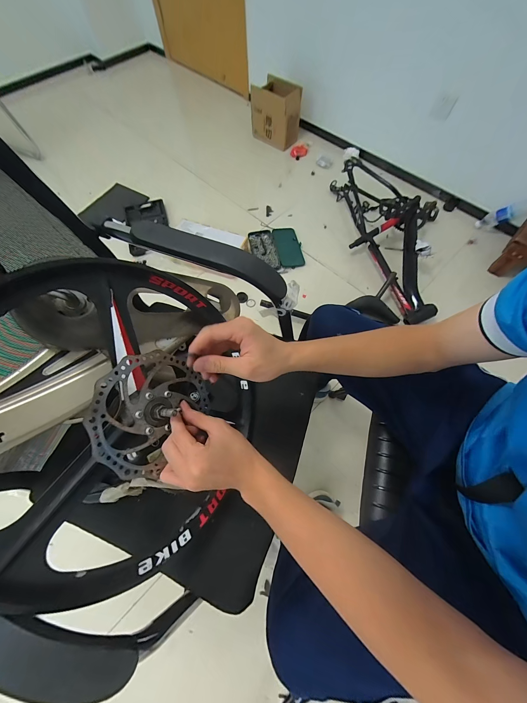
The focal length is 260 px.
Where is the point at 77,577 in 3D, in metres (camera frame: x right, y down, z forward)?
(-0.206, 0.250, 0.283)

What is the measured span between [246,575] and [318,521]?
0.249 meters

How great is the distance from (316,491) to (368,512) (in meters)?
0.369

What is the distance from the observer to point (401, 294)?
3.547 feet

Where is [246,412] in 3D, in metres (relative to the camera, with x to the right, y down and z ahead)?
(-0.033, 0.117, 0.495)

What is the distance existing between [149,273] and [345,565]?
42.5 cm

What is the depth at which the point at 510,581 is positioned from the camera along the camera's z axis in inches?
12.75

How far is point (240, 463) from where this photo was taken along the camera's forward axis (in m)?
0.301

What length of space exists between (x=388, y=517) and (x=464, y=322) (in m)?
0.377

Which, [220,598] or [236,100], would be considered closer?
[220,598]

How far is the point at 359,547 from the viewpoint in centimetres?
25.7

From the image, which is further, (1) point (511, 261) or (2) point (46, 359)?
(1) point (511, 261)

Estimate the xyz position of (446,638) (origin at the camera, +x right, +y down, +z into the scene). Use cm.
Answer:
(14.2, 22.3, 19.9)

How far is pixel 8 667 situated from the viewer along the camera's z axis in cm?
22.3

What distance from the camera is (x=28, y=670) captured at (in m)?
0.224

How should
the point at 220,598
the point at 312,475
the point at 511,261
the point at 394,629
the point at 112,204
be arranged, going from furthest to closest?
1. the point at 112,204
2. the point at 511,261
3. the point at 312,475
4. the point at 220,598
5. the point at 394,629

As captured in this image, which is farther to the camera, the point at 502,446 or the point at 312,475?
the point at 312,475

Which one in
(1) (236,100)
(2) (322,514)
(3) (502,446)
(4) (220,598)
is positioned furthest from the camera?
(1) (236,100)

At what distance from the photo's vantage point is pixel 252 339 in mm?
290

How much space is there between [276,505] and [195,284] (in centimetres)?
39.7

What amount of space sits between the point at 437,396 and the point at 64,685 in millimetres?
628

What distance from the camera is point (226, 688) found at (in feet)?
2.266

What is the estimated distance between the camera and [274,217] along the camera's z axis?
1324 millimetres
